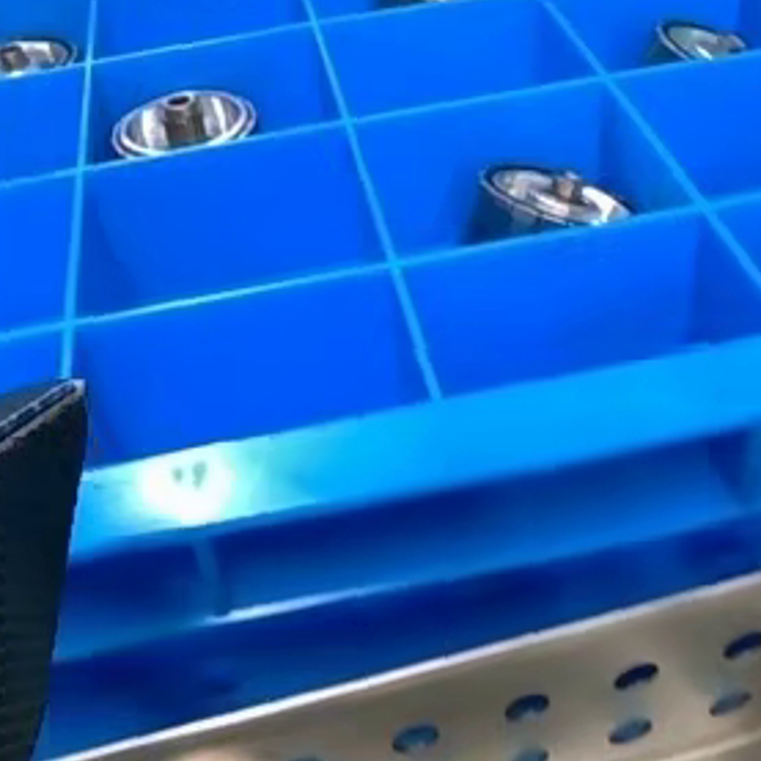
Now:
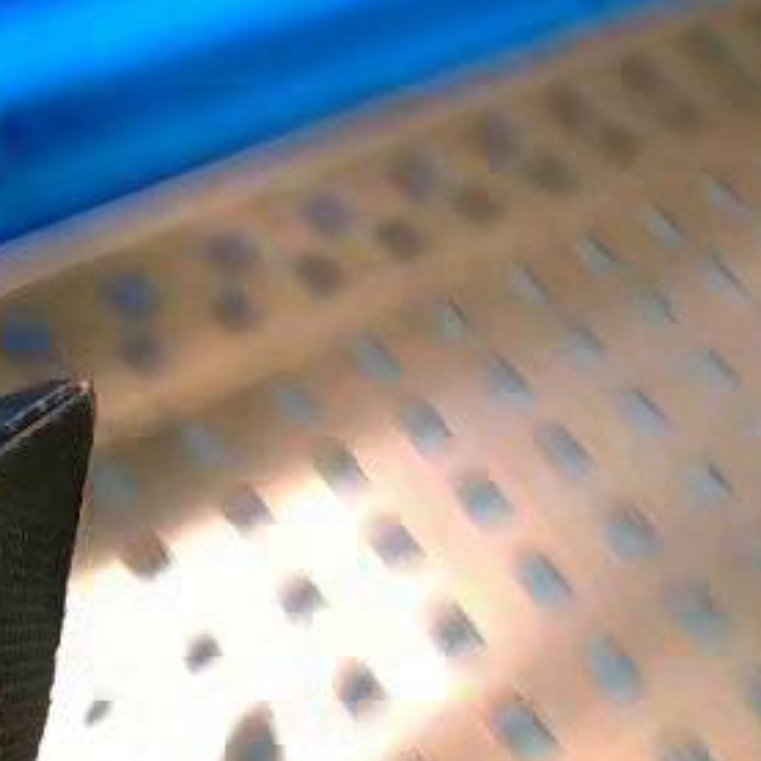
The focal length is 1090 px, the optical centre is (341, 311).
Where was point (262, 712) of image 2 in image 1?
out of view
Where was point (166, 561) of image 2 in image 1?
out of view
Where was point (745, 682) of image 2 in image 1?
out of view
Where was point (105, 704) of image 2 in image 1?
out of view
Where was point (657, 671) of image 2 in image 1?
out of view
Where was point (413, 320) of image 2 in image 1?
out of view
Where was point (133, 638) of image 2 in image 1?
out of view
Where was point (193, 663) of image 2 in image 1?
out of view
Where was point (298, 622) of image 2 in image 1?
out of view
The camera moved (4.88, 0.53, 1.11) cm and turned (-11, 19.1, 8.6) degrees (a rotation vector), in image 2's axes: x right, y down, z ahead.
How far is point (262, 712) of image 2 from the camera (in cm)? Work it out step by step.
Same point in image 1: out of view, so can't triangulate
Depth ≈ 13.6 cm
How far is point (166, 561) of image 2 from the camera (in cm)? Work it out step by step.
Same point in image 1: out of view, so can't triangulate
Depth ≈ 15.0 cm
